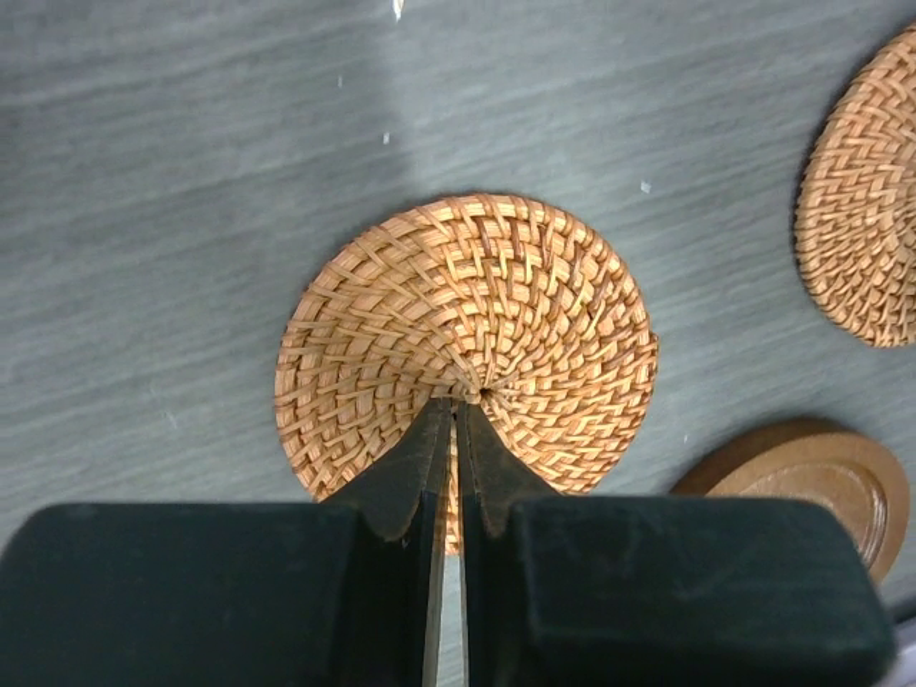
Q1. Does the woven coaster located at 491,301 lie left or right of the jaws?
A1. right

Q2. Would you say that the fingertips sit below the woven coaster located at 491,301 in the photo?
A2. yes

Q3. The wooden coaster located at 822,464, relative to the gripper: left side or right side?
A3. right

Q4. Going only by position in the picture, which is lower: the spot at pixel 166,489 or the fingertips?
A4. the spot at pixel 166,489

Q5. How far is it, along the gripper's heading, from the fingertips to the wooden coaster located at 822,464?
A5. 0.008 m

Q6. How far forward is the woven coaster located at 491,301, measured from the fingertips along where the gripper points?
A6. 0.018 m

